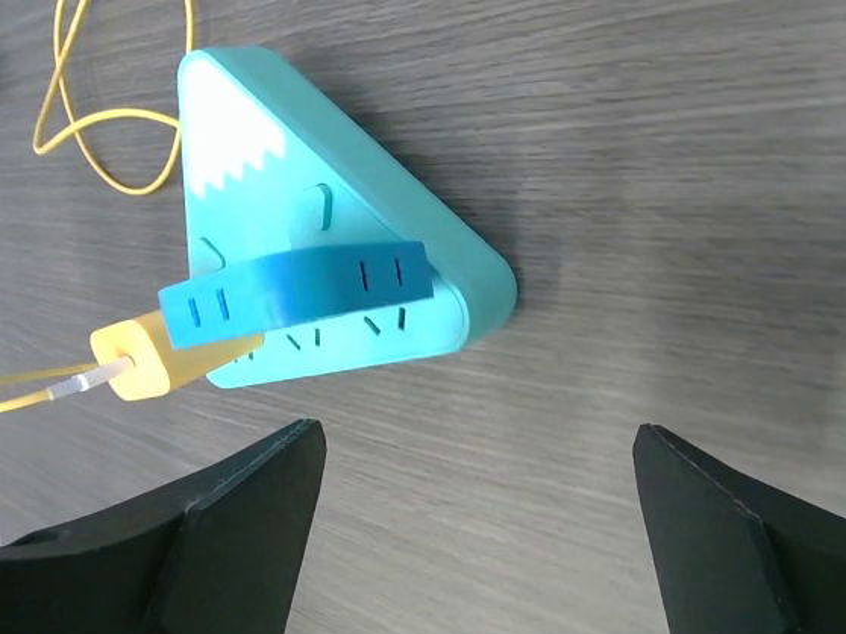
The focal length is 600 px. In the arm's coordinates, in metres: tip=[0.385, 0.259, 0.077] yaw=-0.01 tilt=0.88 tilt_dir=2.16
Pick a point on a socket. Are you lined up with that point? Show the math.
Socket: at (284, 175)
Going straight down, the gripper lands at: (576, 391)
Gap right in the picture ≈ -0.081 m
Gap up in the picture ≈ 0.069 m
Picture right, in the arm's axes = (cos(yaw), sin(yaw)) = (cos(-0.01), sin(-0.01)) = (1.000, -0.010)
Picture up, in the arm's axes = (-sin(yaw), cos(yaw)) = (0.010, 1.000)
Move = gap right × picture right + gap up × picture up = -0.081 × (1.000, -0.010) + 0.069 × (0.010, 1.000) = (-0.080, 0.070) m
Goal = tip + move = (0.385, 0.259) + (-0.080, 0.070) = (0.305, 0.329) m
Length of the move = √((-0.080)² + 0.070²) = 0.106 m
Lined up (within 0.02 m)? 0.106 ≥ 0.02, so no
